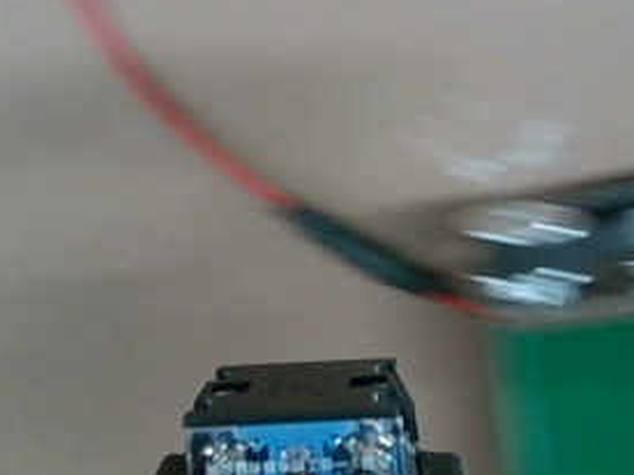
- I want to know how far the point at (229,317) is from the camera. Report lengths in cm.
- Around 31.5 cm
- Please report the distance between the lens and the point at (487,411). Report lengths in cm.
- Around 32.1 cm
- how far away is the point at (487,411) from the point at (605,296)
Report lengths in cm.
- Around 9.7 cm
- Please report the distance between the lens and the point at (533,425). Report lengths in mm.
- Around 248 mm
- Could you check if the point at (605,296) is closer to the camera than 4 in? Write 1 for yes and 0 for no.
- 0
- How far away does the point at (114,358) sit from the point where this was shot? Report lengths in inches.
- Around 12.7 in
